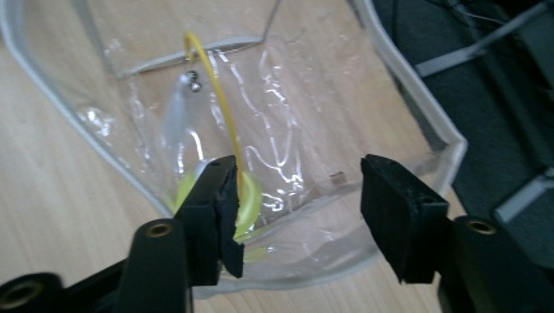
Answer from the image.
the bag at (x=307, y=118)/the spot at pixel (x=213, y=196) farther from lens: The bag at (x=307, y=118).
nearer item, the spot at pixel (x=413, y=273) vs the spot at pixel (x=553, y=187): The spot at pixel (x=413, y=273).
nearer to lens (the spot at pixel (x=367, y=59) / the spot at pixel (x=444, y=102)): The spot at pixel (x=367, y=59).
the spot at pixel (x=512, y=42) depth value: 167.1 cm.
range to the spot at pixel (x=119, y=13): 35.1 cm.
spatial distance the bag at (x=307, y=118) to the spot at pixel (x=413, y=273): 33.2 cm.
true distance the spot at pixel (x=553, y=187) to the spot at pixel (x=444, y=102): 70.5 cm.
